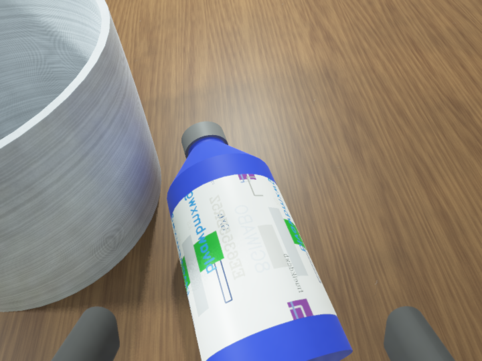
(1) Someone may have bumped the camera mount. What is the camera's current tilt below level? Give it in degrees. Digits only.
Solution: 54
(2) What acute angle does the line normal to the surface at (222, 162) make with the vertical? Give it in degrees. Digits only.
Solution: 7
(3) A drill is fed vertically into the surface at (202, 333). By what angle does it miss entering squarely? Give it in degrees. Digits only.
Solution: 61
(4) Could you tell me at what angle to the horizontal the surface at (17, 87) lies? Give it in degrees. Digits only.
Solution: 87
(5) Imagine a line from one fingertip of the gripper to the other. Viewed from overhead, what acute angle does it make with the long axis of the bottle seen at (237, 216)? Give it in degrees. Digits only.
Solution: 72
